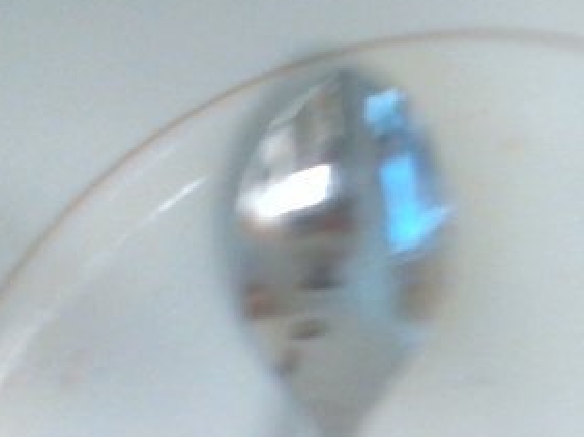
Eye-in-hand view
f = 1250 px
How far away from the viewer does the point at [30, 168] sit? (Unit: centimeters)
Maybe 19.8 centimeters.
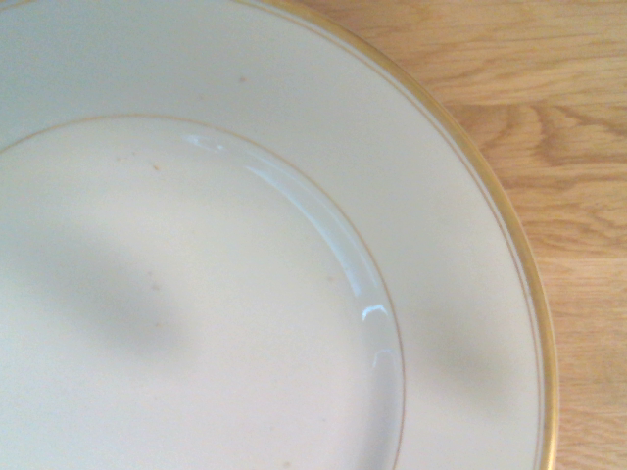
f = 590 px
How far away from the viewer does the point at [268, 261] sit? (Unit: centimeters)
Maybe 19.6 centimeters.
